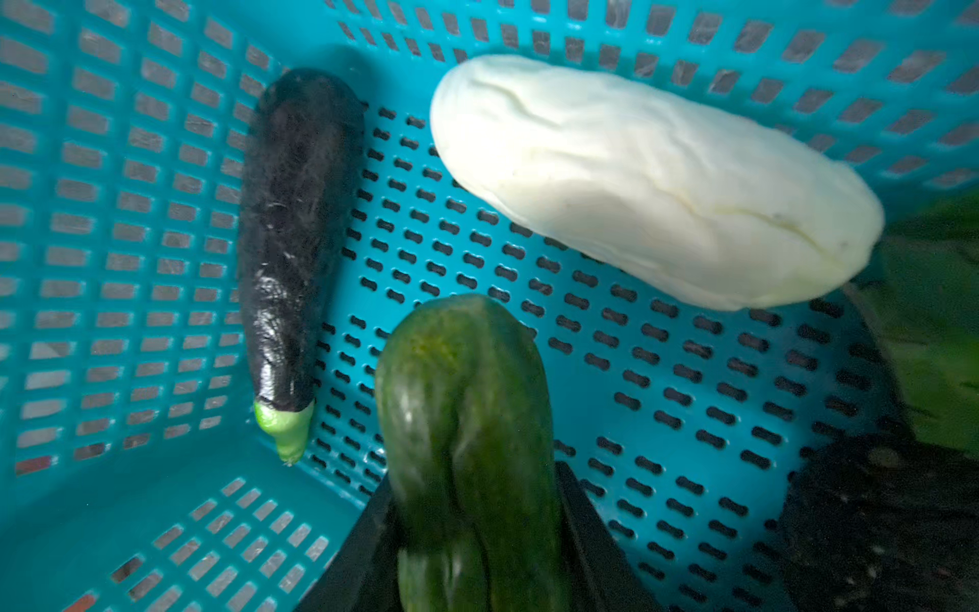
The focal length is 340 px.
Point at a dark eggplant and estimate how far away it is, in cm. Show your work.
Location: (307, 124)
Opposite edges: (256, 417), (318, 70)
Size in pixels = √((318 - 256)² + (417 - 70)²) = 352 px
Real size ≈ 13.5 cm
Depth = focal length · real size / size in pixels = 340 · 13.5 / 352 = 13.0 cm
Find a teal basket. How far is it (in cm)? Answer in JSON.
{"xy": [158, 513], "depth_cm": 14.7}
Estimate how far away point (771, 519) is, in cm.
12.2
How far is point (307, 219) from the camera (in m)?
0.13
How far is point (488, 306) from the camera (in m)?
0.07
